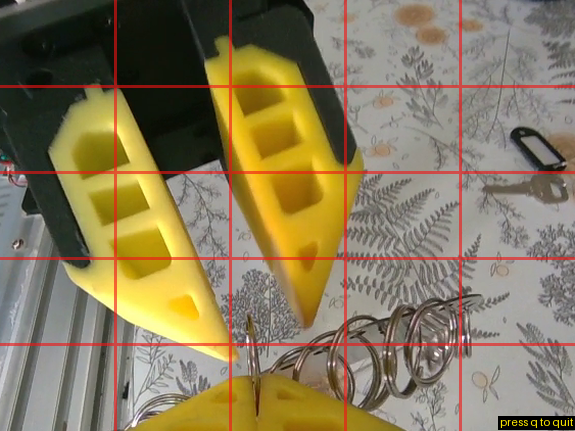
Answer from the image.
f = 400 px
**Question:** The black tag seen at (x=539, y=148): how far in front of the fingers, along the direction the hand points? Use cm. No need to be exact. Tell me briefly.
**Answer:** About 22 cm.

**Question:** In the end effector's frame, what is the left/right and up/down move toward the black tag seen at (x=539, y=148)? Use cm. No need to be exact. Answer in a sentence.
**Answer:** Go 21 cm to the right and 1 cm up.

